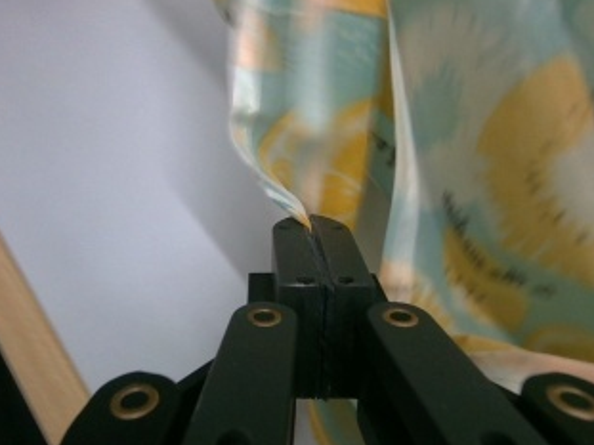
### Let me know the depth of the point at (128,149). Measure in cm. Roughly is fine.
14 centimetres

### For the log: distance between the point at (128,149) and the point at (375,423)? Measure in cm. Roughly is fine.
12 centimetres

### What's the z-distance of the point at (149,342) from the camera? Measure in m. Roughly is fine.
0.12 metres

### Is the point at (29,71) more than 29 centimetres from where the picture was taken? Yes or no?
no

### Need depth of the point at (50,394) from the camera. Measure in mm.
113 millimetres

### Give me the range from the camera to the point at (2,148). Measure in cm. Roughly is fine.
14 centimetres

